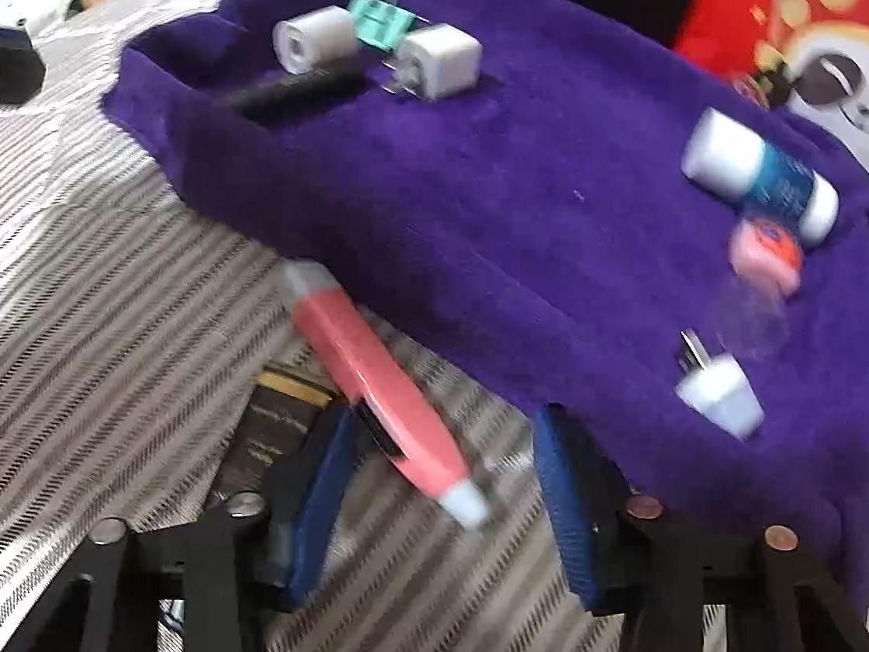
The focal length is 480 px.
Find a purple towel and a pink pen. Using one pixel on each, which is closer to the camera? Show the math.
Purple towel: pixel (527, 225), depth ~ 17.1 cm
Pink pen: pixel (346, 345), depth ~ 12.4 cm
Compare the depths: 12.4 < 17.1
Closer to the camera: pink pen
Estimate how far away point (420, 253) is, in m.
0.12
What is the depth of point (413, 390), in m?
0.12
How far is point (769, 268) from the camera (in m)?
0.16
